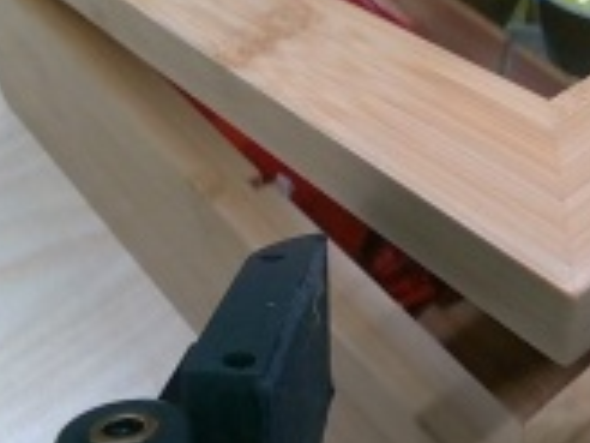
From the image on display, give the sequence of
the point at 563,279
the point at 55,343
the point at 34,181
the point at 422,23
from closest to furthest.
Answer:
the point at 563,279, the point at 422,23, the point at 55,343, the point at 34,181

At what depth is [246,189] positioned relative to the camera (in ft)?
0.494

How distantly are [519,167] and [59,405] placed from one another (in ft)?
0.520

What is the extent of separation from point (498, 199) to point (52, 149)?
0.672 ft

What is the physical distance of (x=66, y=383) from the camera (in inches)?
8.40

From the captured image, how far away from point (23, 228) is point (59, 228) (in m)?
0.011

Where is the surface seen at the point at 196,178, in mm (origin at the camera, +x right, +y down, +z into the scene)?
(-18, -8, 155)

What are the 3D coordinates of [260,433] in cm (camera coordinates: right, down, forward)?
(-0.3, 2.0, 7.2)

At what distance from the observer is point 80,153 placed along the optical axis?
0.227 m

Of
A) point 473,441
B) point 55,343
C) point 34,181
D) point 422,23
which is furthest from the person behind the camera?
point 34,181

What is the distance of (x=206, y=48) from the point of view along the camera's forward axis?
0.376 feet

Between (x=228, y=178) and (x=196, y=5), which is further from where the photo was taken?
(x=228, y=178)

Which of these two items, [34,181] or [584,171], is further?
[34,181]

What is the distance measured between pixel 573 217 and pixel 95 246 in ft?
0.612

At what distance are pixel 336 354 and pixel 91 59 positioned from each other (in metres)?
0.092

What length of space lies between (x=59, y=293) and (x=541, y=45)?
149 millimetres

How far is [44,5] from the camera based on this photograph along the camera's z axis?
0.196 metres

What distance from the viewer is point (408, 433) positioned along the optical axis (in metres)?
0.124

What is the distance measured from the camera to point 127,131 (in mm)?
176

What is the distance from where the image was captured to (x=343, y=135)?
3.70 inches

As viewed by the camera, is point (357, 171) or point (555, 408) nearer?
point (357, 171)

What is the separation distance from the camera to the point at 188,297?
20.4 centimetres

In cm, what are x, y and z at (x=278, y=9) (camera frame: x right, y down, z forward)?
(-0.2, -3.3, 12.4)
